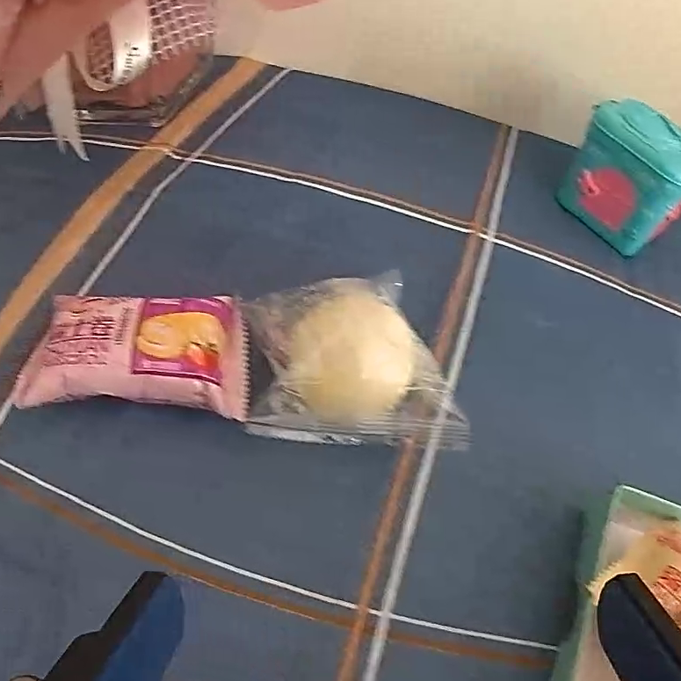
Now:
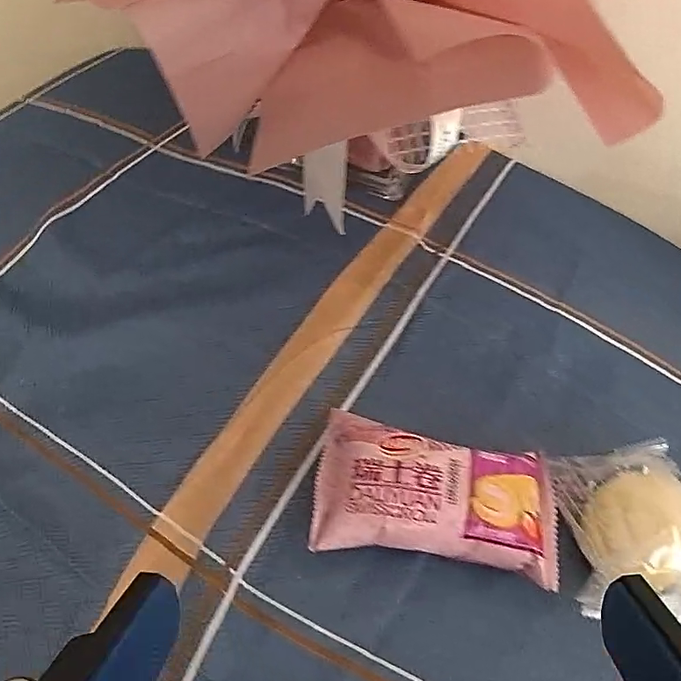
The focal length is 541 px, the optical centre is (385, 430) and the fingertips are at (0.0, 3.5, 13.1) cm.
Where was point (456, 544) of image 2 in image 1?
[129, 381]
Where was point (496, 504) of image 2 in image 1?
[160, 339]
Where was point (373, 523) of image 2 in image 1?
[57, 373]
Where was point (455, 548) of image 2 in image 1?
[131, 386]
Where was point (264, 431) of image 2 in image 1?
[8, 329]
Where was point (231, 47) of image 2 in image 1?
out of view
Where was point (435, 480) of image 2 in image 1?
[107, 328]
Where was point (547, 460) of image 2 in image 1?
[241, 302]
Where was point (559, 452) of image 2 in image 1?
[256, 294]
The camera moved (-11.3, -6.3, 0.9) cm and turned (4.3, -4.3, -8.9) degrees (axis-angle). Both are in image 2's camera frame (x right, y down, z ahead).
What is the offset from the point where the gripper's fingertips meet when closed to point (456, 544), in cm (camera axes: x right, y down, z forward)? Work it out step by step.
Same point in image 1: (129, 381)
Lens distortion: too large to triangulate
Depth ≈ 20.1 cm
Right of the camera = (x − centre x) × depth / focal length = (456 − 385) × 20.1 / 541 = 2.6 cm
Down from the camera = (y − centre y) × depth / focal length = (544 − 430) × 20.1 / 541 = 4.2 cm
From the fingertips = (right, down, depth) − fingertips = (2.6, 4.2, 20.1) − (0.0, 3.5, 13.1) = (2.6, 0.7, 7.0) cm
Between the fingers? no
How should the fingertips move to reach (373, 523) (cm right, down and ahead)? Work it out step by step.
Same point in image 1: (57, 373)
Lens distortion: too large to triangulate
Depth ≈ 19.8 cm
Right of the camera = (x − centre x) × depth / focal length = (373 − 385) × 19.8 / 541 = -0.4 cm
Down from the camera = (y − centre y) × depth / focal length = (523 − 430) × 19.8 / 541 = 3.4 cm
From the fingertips = (right, down, depth) − fingertips = (-0.4, 3.4, 19.8) − (0.0, 3.5, 13.1) = (-0.4, -0.1, 6.7) cm
Between the fingers? no
